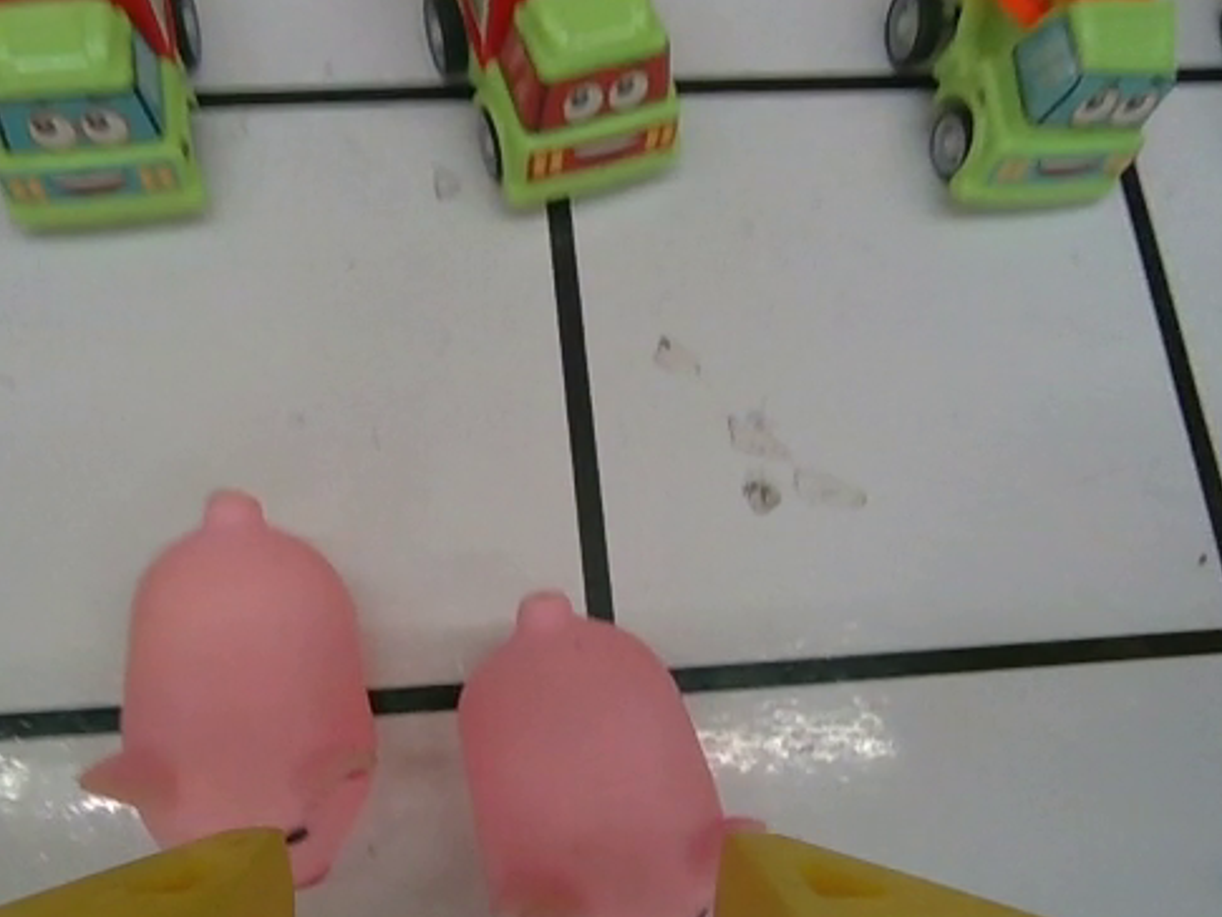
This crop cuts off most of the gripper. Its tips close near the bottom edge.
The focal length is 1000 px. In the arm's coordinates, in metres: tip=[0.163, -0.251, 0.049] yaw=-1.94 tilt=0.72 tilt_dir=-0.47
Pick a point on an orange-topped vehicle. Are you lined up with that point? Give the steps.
Orange-topped vehicle: pixel (1039, 21)
Spot straight below the gripper: (481, 857)
Offset right in the image: about 0.082 m
Offset up in the image: about 0.118 m
Image right, in the arm's axes = (cos(yaw), sin(yaw)) = (cos(-1.94), sin(-1.94)) = (-0.361, -0.933)
Image up, in the arm's axes = (-sin(yaw), cos(yaw)) = (0.933, -0.361)
Move = offset right * image right + offset up * image up = 0.082 * (-0.361, -0.933) + 0.118 * (0.933, -0.361) = (0.080, -0.119) m
Goal = tip + move = (0.163, -0.251) + (0.080, -0.119) = (0.243, -0.370) m
Length of the move = sqrt(0.080^2 + (-0.119)^2) = 0.143 m
Lined up (within 0.02 m)? 0.143 >= 0.02, so no
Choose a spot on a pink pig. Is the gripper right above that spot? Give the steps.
Pink pig: pixel (250, 731)
Spot straight below the gripper: (481, 857)
Offset right in the image: about -0.028 m
Offset up in the image: about 0.014 m
Image right, in the arm's axes = (cos(yaw), sin(yaw)) = (cos(-1.94), sin(-1.94)) = (-0.361, -0.933)
Image up, in the arm's axes = (-sin(yaw), cos(yaw)) = (0.933, -0.361)
Move = offset right * image right + offset up * image up = -0.028 * (-0.361, -0.933) + 0.014 * (0.933, -0.361) = (0.023, 0.021) m
Goal = tip + move = (0.163, -0.251) + (0.023, 0.021) = (0.186, -0.230) m
Length of the move = sqrt(0.023^2 + 0.021^2) = 0.031 m
Lined up (within 0.02 m)? 0.031 >= 0.02, so no
